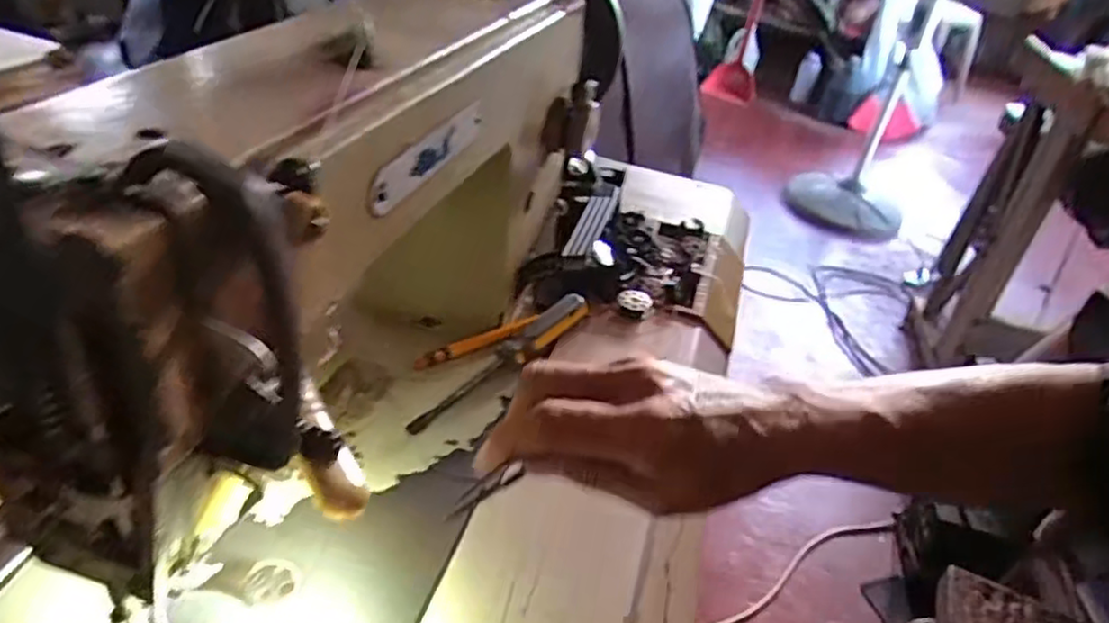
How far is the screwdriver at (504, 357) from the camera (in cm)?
46.2
